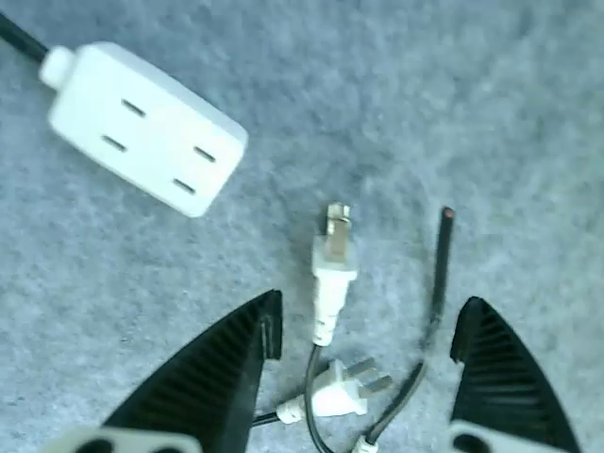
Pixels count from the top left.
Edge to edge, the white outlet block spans 3.3 centimetres.
